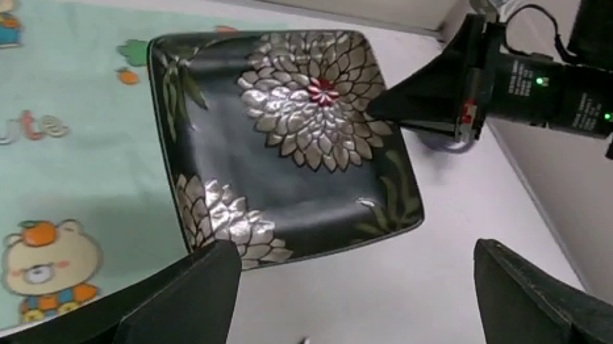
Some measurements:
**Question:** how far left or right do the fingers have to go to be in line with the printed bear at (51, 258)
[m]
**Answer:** About 0.259 metres left, I think.

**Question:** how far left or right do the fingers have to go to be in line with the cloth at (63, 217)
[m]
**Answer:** About 0.262 metres left, I think.

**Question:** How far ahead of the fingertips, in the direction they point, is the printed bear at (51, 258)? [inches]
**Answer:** I'd say 5.6 inches.

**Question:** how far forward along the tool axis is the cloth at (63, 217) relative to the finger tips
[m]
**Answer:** 0.181 metres forward.

